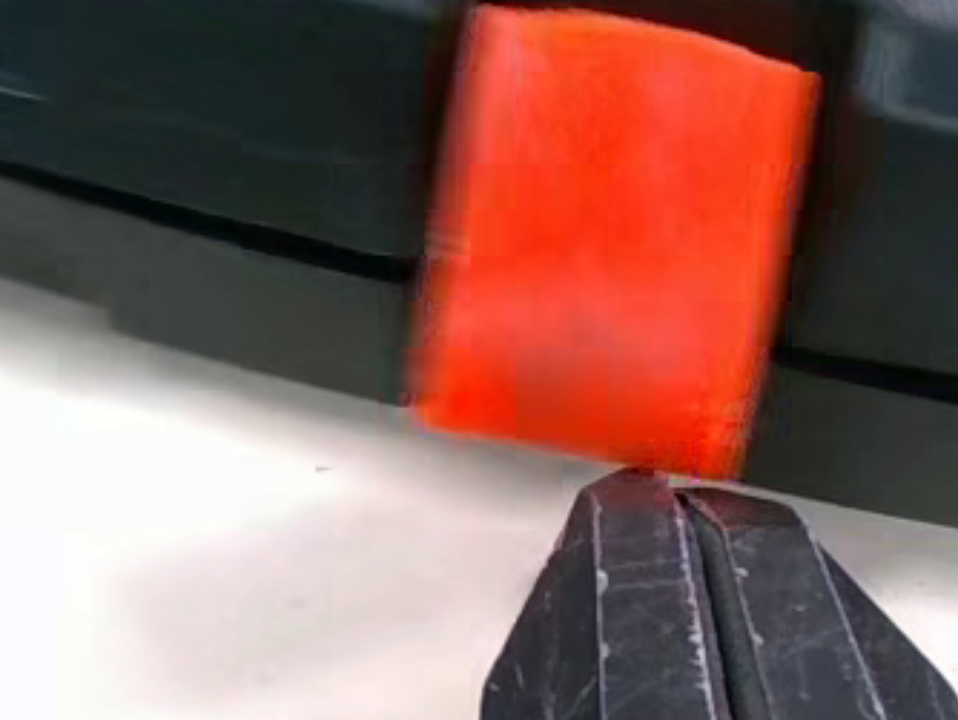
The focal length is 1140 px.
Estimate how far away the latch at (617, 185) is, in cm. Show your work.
True size ≈ 3.7 cm
Edge pixels: (568, 455), (648, 20)
Apparent size = √((648 - 568)² + (455 - 20)²) = 442 px
Distance from the camera = focal length · true size / apparent size = 1140 · 3.7 / 442 = 9.5 cm
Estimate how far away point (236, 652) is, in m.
0.115
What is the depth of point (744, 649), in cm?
6.8
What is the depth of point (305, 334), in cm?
11.8
